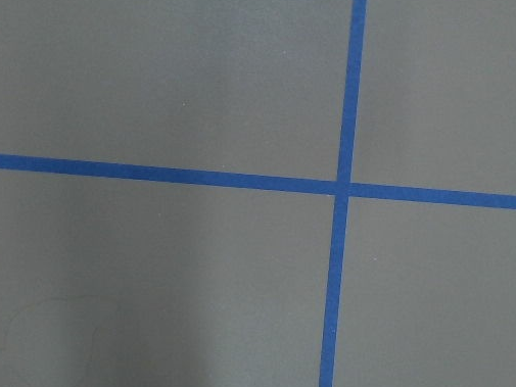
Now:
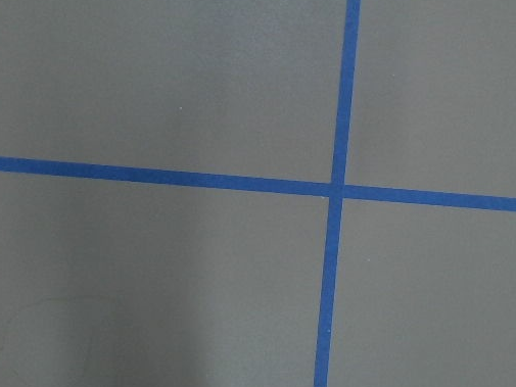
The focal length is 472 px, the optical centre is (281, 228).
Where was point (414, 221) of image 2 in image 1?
[421, 219]
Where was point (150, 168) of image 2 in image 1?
[153, 166]
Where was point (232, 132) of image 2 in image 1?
[236, 129]
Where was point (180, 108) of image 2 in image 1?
[183, 105]
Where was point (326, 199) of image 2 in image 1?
[332, 197]
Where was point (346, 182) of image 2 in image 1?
[352, 180]
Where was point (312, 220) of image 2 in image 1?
[317, 218]
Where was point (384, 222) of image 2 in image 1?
[391, 220]
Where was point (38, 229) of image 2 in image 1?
[39, 228]
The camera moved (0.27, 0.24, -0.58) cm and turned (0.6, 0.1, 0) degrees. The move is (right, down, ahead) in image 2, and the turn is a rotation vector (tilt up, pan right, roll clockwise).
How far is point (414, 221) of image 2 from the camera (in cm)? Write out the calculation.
Same point in image 1: (421, 219)
Lens distortion: small
Without the rotation = (421, 219) rotated by (-0.6, -0.1, 0) degrees = (420, 224)
Disparity in x = 420 - 414 = 6 px, too small to triangulate
Estimated depth ≈ 34.5 cm
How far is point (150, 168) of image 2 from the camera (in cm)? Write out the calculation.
Same point in image 1: (153, 166)
Lens distortion: small
Without the rotation = (153, 166) rotated by (-0.6, -0.1, 0) degrees = (152, 171)
Disparity in y = 171 - 168 = 3 px, too small to triangulate
Estimated depth ≈ 33.4 cm
